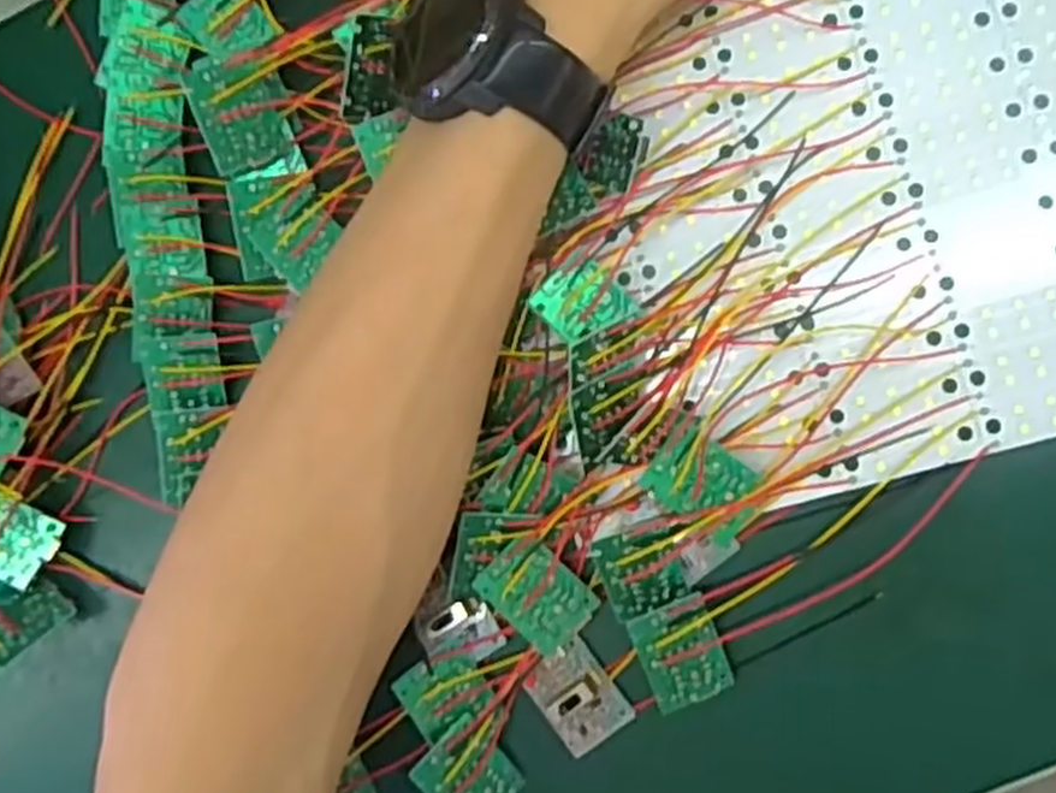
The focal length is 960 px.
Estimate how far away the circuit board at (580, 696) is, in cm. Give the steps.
Endpoints: (545, 656), (606, 740)
Actual span ~ 3.5 cm
Span in pixels = sqrt((606 - 545)**2 + (740 - 656)**2) = 104 px
Distance = focal length * actual span / span in pixels = 960 * 3.5 / 104 = 32.3 cm
